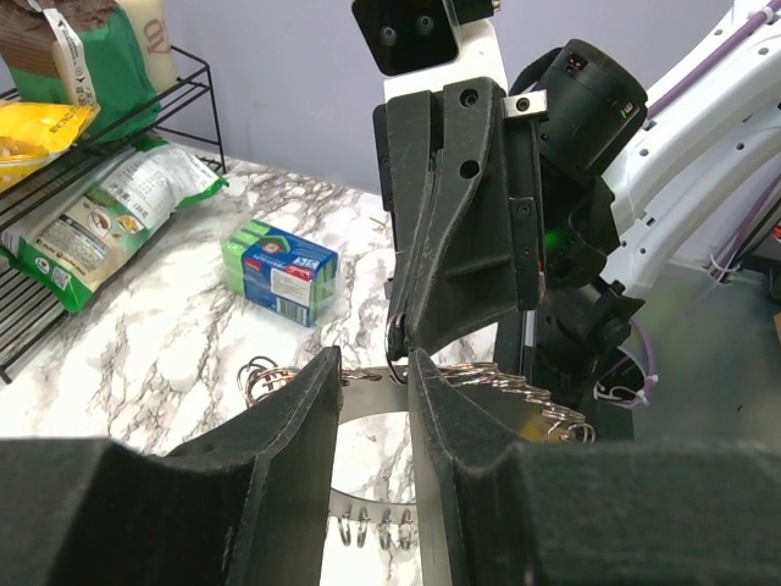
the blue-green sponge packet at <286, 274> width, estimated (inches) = 4
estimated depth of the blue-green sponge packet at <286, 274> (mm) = 525
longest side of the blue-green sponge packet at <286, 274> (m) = 0.14
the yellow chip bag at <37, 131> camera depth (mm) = 442
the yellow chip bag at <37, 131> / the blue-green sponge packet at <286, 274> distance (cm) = 26
